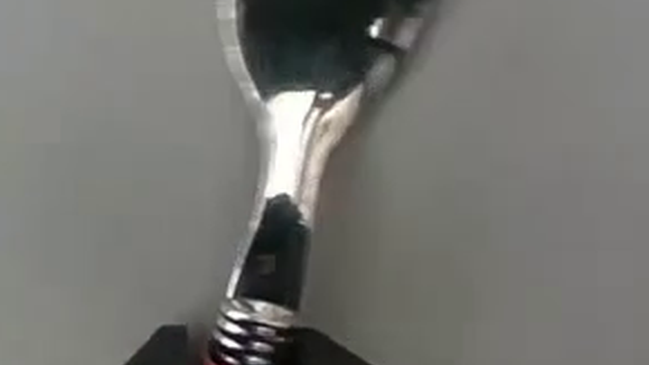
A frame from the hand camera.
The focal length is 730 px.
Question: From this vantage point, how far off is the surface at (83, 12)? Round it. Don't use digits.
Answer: Three inches

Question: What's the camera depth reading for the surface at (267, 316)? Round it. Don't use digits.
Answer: Four inches

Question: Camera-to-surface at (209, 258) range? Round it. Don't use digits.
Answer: Four inches

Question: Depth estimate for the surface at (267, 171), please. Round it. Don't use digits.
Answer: Four inches

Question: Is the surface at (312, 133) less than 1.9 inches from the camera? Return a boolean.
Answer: False

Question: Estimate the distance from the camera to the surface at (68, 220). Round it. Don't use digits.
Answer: Four inches

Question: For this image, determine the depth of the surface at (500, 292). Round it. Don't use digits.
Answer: Four inches

